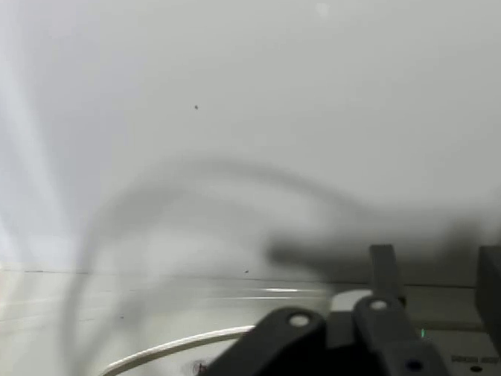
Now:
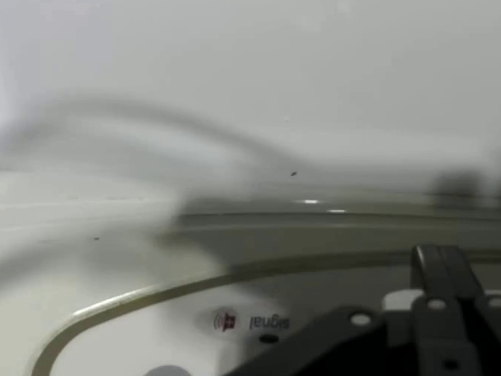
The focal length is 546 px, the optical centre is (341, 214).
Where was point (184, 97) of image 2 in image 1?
[176, 229]
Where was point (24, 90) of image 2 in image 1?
[79, 226]
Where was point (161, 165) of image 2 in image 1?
[162, 268]
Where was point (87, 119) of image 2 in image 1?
[116, 242]
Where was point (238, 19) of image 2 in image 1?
[207, 187]
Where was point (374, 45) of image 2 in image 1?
[289, 199]
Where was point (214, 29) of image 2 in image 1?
[193, 192]
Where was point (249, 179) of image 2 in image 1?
[218, 276]
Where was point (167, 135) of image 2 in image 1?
[166, 251]
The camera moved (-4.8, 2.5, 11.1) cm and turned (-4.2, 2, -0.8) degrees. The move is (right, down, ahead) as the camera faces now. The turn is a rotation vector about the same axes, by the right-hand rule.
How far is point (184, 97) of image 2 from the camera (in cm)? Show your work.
Match in image 1: (176, 229)
Lens distortion: small
With the camera's turn undone = (176, 229) rotated by (4.2, -2, 0.8) degrees = (155, 186)
Parallax in y = 186 - 97 = 89 px
Pixels from centre = 186 - 214 = -28 px
Depth = (focal length × move down - pixels from centre × move ahead) / parallax = (546 × 2.5 - (-28) × 11.1) / 89 = (1365 - (-310.8)) / 89 = 1675.8 / 89 = 18.8 cm
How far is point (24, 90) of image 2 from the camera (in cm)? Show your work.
Match in image 1: (79, 226)
Lens distortion: small
With the camera's turn undone = (79, 226) rotated by (4.2, -2, 0.8) degrees = (55, 182)
Parallax in y = 182 - 90 = 92 px
Pixels from centre = 182 - 214 = -32 px
Depth = (focal length × move down - pixels from centre × move ahead) / parallax = (546 × 2.5 - (-32) × 11.1) / 92 = (1365 - (-355.2)) / 92 = 1720.2 / 92 = 18.7 cm
